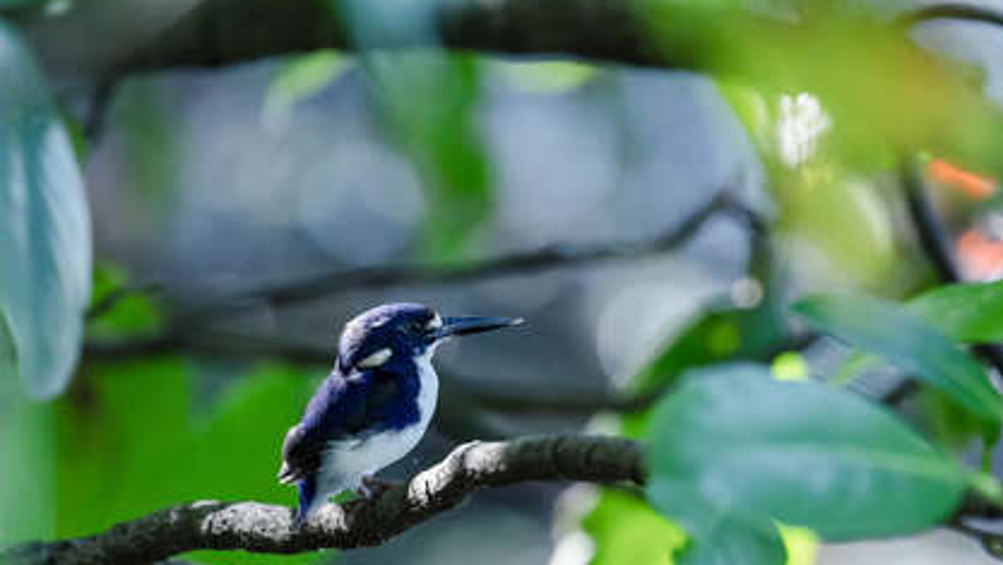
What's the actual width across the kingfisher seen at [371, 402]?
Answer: About 4.0 centimetres.
